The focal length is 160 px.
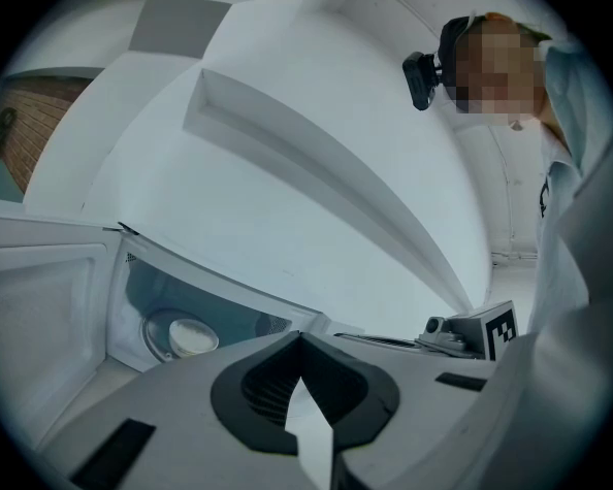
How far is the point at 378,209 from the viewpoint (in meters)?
0.705

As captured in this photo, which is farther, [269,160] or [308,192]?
[308,192]

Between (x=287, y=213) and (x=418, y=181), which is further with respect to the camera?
(x=418, y=181)

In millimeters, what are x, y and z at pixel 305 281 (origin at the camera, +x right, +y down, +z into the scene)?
(-2, 133, 561)

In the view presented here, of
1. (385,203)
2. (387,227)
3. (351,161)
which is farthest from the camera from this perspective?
(387,227)

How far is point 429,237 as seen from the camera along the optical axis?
0.691 m

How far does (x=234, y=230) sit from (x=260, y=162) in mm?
249

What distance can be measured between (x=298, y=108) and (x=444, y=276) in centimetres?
152.7

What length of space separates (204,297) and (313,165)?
0.592m

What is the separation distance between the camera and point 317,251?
0.581 metres

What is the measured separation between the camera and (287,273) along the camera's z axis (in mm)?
530

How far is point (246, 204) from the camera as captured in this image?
473 millimetres

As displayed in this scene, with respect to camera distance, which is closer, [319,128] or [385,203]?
[319,128]

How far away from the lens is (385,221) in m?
0.738

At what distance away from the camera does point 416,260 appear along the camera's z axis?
888 mm

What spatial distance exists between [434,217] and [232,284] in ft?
3.036

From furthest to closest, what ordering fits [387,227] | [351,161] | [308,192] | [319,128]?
[387,227] > [308,192] > [351,161] > [319,128]

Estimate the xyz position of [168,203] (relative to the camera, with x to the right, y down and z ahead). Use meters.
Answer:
(-0.413, -0.129, 0.369)

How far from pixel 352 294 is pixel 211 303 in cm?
55.3

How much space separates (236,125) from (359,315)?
0.934 m

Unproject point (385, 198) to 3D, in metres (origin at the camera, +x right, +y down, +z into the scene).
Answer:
(0.327, -0.195, 0.599)

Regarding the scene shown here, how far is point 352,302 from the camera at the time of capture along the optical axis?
2.161 ft

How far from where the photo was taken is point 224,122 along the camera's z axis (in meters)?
0.427
